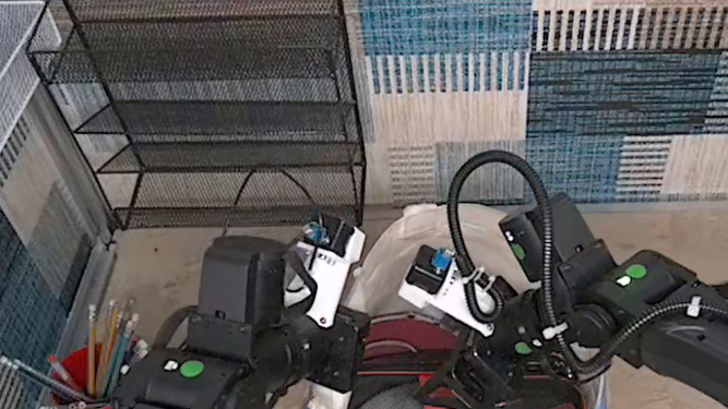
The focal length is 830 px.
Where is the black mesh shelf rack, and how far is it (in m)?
(174, 98), 1.115 m
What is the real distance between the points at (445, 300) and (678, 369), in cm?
22.5
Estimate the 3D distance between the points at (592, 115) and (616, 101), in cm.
3.9
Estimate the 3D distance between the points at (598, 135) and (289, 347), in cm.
66.5
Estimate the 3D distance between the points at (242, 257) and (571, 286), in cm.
25.5
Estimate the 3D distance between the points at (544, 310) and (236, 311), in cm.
23.3
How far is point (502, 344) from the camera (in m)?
0.736
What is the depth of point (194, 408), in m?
0.544
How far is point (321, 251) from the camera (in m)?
0.694
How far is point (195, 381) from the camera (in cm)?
56.0
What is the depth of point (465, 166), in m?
0.692
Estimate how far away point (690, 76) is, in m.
1.111
